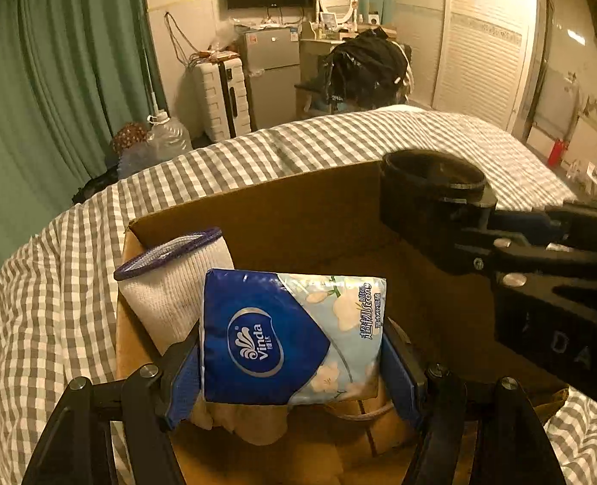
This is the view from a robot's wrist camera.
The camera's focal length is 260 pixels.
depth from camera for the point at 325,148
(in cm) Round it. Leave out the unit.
36
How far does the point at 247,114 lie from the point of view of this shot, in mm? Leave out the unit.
1564
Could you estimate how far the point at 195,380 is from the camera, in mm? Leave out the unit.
81
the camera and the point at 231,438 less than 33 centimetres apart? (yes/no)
yes
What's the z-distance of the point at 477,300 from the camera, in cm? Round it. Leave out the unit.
14
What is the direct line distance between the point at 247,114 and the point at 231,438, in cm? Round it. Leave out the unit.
175
